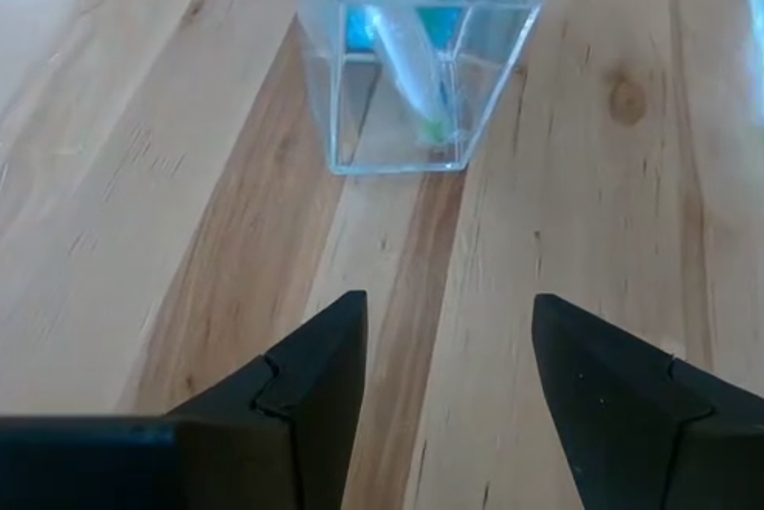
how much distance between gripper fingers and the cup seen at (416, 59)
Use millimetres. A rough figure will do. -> 95 mm
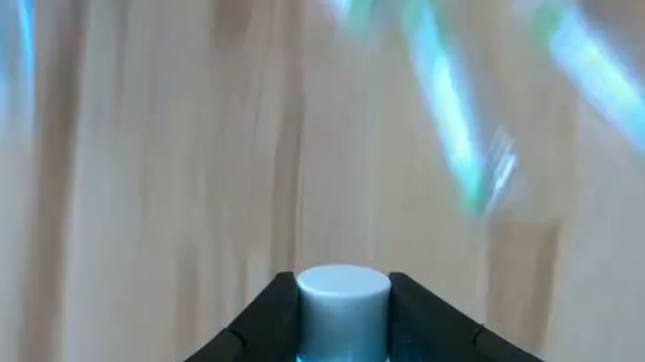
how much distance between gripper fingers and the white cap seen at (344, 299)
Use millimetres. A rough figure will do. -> 23 mm
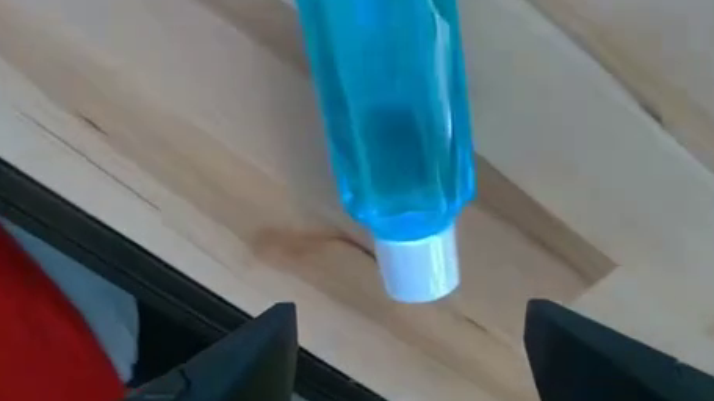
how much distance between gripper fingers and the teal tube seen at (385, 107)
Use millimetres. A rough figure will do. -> 47 mm
